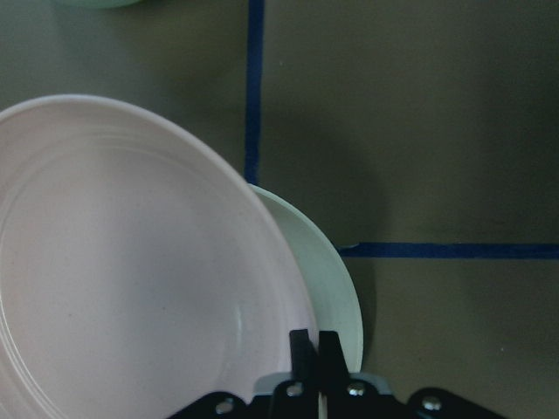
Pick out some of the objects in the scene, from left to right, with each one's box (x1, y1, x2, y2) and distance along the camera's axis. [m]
1. blue tape strip: [245, 0, 265, 185]; 0.257 m
2. light green bowl: [251, 185, 363, 372]; 0.245 m
3. blue tape strip: [338, 243, 559, 259]; 0.263 m

